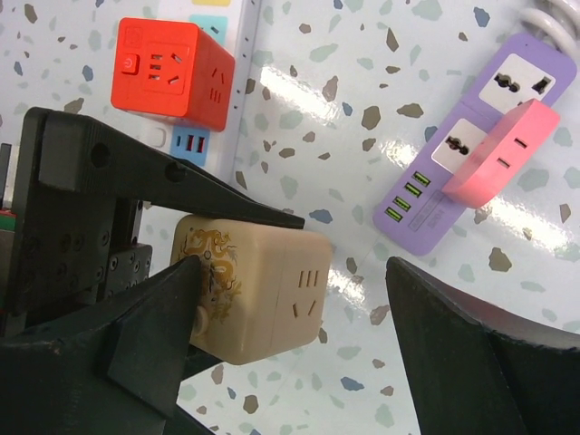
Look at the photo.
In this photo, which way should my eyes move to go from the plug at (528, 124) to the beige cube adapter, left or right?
left

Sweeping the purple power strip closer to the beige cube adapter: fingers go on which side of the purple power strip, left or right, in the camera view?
right

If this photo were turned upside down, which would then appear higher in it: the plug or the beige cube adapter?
the beige cube adapter

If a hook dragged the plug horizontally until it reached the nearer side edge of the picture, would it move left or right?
right

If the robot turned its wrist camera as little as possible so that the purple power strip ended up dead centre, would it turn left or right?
right

